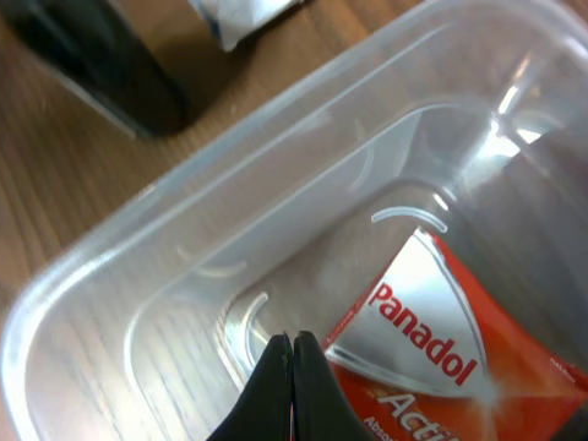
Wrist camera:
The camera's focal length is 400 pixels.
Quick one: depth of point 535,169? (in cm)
The camera is 16.6 centimetres from point 535,169.
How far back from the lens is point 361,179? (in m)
About 0.174 metres from the camera.
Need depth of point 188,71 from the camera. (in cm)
19.5 centimetres or so.
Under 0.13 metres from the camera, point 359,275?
nope
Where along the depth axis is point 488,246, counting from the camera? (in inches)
That's 6.4 inches.
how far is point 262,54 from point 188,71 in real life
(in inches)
Approximately 1.5 inches.
